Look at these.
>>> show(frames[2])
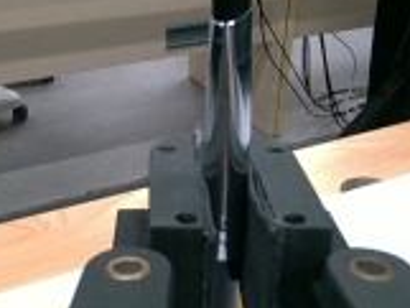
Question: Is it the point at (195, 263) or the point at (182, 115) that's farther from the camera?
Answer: point at (182, 115)

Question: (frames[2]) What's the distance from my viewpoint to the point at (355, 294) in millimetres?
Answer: 69

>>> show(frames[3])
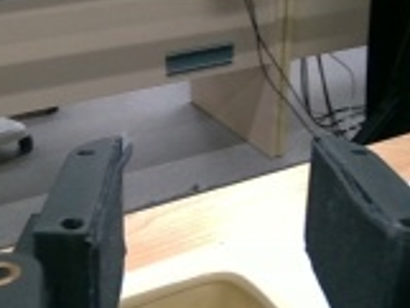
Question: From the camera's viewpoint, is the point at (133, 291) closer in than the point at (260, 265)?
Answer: Yes.

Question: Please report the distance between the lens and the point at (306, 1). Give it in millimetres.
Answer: 1673

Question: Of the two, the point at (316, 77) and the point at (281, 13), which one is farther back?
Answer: point at (316, 77)

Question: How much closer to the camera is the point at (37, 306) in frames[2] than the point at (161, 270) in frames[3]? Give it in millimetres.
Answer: 65

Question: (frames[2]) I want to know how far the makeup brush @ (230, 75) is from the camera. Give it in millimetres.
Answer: 89

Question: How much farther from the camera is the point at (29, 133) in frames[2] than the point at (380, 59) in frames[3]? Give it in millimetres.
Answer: 282

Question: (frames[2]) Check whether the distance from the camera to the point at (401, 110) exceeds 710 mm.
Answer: Yes.

